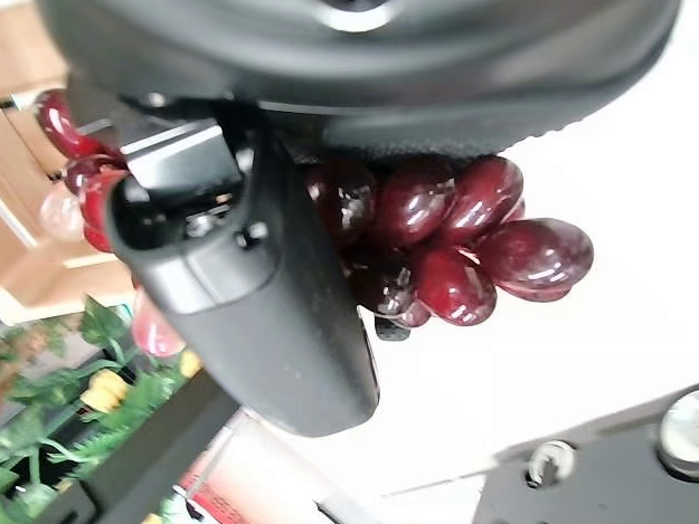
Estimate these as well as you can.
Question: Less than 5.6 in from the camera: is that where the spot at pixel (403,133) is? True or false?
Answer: true

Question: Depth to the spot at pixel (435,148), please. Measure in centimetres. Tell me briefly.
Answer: The camera sees the spot at pixel (435,148) at a depth of 7.7 cm.

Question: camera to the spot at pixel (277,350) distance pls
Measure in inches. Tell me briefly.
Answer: Relative to the camera, the spot at pixel (277,350) sits at a depth of 2.4 in.

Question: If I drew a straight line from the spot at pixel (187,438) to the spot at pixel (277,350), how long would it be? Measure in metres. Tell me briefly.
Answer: From the spot at pixel (187,438) to the spot at pixel (277,350) it is 0.180 m.

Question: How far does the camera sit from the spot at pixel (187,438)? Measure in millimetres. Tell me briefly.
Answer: Measured from the camera, the spot at pixel (187,438) is 195 mm away.

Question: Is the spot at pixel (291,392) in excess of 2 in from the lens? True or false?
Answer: true

